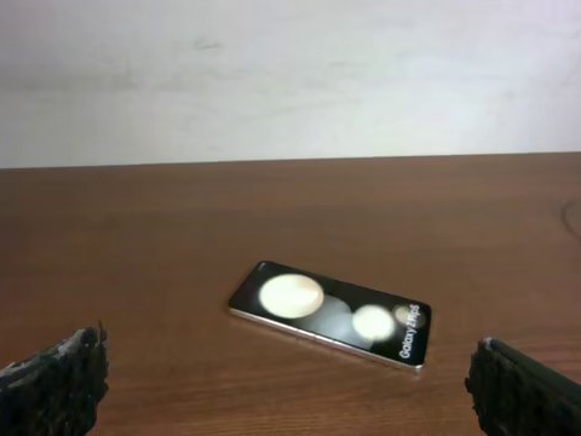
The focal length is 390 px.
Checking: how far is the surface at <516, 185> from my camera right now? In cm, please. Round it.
55
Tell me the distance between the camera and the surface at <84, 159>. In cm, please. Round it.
60
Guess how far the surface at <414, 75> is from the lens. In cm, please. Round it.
58
